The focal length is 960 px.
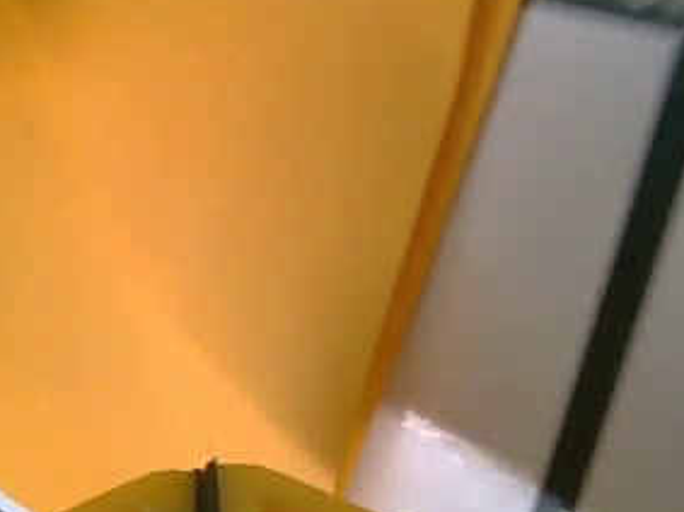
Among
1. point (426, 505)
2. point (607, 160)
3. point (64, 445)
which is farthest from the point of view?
point (64, 445)

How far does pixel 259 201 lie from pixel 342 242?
1.1 cm

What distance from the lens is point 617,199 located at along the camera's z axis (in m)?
0.092

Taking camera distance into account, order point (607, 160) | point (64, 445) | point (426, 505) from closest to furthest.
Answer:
point (607, 160) < point (426, 505) < point (64, 445)

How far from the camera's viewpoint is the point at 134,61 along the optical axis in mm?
114

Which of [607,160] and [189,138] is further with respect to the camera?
[189,138]

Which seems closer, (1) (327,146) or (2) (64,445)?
(1) (327,146)

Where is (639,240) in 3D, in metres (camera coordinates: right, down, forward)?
(0.027, -0.002, 0.093)

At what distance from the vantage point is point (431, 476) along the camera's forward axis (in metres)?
0.111

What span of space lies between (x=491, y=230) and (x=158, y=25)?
1.80 inches

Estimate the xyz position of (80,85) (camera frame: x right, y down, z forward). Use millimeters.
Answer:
(-34, -22, 119)

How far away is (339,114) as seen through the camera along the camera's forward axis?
0.103 m

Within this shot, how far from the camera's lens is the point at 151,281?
122mm

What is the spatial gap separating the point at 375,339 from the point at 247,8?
0.039 metres

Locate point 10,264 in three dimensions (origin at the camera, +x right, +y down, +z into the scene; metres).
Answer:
(-0.048, 0.001, 0.135)

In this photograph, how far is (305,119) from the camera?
105 mm

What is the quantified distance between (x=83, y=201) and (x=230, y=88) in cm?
3.0

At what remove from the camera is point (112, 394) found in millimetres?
131

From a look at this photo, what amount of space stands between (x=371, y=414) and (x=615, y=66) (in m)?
0.047

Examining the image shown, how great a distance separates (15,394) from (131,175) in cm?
4.5

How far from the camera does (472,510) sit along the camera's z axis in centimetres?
10.9

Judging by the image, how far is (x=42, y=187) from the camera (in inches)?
5.01

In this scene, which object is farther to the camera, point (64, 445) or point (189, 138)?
point (64, 445)
